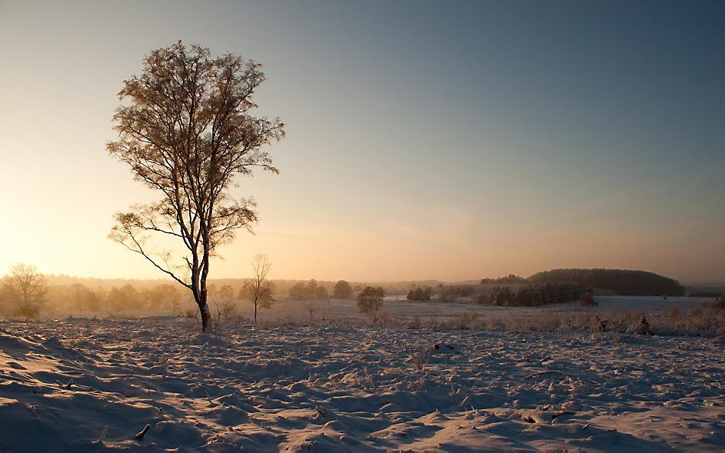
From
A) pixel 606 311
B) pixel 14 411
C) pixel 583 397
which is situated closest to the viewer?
pixel 14 411

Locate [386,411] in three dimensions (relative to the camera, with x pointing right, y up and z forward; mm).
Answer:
(413, -3196, 6156)

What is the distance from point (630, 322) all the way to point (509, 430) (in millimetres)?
18608

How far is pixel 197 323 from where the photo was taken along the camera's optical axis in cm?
1875

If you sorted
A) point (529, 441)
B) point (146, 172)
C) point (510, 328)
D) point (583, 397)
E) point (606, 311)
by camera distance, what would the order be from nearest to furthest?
point (529, 441)
point (583, 397)
point (146, 172)
point (510, 328)
point (606, 311)

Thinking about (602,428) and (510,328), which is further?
(510,328)

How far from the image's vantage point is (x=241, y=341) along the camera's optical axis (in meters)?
12.8

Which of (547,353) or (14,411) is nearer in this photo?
(14,411)

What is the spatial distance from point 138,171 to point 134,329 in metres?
6.72

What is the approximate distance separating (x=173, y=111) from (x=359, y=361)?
12.0 m

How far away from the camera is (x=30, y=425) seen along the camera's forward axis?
3580mm

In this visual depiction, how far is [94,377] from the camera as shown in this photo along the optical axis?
5969mm

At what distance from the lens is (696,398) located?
267 inches

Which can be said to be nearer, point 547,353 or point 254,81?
point 547,353

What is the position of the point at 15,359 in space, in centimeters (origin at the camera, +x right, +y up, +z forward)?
(-564, -216, 578)

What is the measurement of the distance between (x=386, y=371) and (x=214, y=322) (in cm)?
1286

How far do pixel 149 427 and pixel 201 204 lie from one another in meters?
11.4

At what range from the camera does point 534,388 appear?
7.41 metres

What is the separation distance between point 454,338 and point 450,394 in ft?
26.0

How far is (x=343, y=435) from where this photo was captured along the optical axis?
4.68 metres

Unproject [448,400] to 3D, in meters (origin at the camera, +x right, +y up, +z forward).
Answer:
(1.64, -3.32, 6.79)

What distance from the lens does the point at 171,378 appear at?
7.25 meters

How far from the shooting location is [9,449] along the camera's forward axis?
3223 mm
